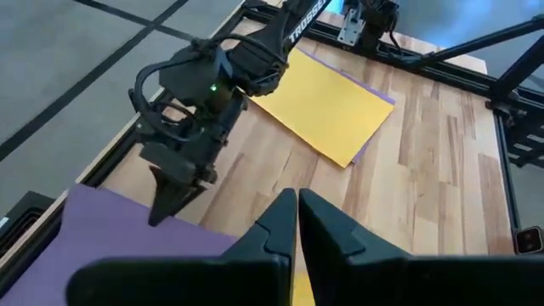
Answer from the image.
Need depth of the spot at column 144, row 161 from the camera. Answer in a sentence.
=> The spot at column 144, row 161 sits 51 centimetres from the camera.
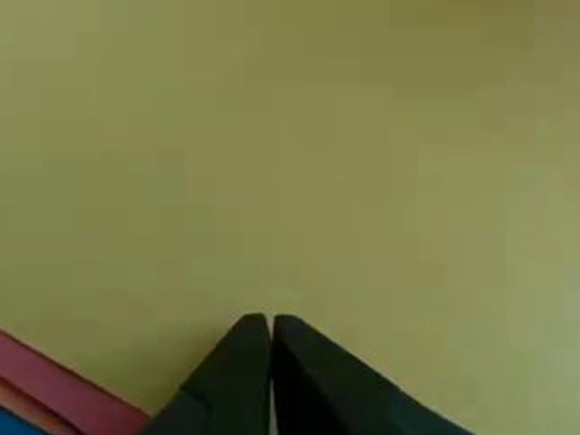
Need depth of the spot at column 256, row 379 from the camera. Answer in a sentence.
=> The spot at column 256, row 379 sits 8 centimetres from the camera.
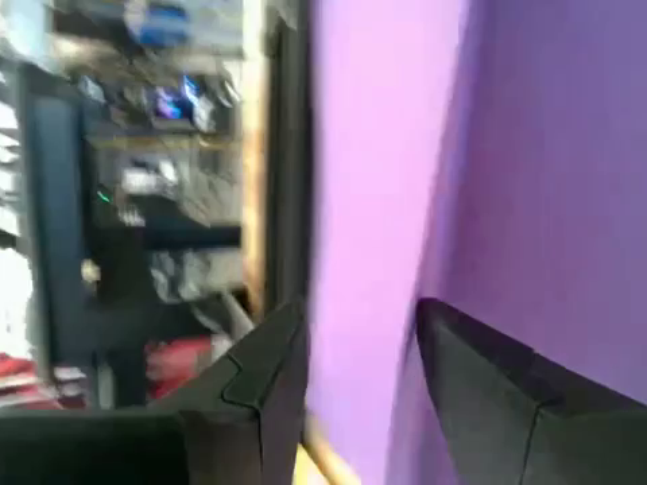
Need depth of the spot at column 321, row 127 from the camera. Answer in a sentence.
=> The spot at column 321, row 127 sits 29 centimetres from the camera.
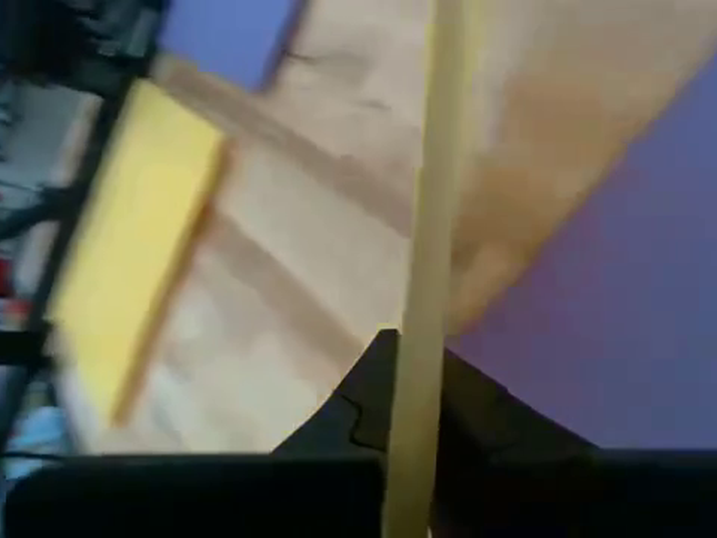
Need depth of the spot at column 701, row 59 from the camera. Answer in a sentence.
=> The spot at column 701, row 59 sits 20 centimetres from the camera.
